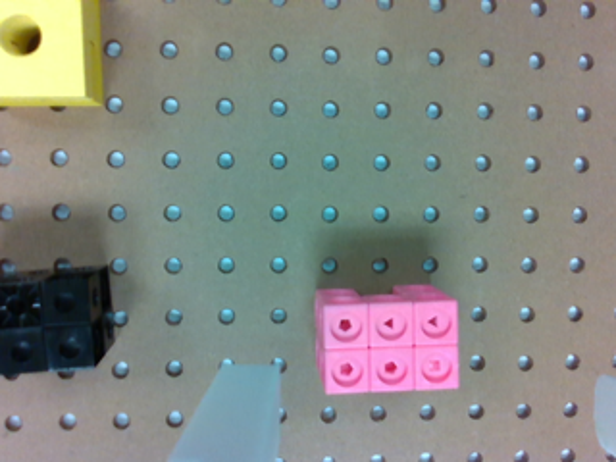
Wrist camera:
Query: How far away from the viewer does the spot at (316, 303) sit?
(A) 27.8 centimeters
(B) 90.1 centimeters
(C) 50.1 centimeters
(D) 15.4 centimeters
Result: A
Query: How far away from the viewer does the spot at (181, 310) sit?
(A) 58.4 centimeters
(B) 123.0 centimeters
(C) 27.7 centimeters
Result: C
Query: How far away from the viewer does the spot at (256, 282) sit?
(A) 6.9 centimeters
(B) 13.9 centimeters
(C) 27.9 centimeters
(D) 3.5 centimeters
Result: C
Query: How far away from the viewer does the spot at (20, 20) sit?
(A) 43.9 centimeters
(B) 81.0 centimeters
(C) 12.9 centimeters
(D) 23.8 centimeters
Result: D
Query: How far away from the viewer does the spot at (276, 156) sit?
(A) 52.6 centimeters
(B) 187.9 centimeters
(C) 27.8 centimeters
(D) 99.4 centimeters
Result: C
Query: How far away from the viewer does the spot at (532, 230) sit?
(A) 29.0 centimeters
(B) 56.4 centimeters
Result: A
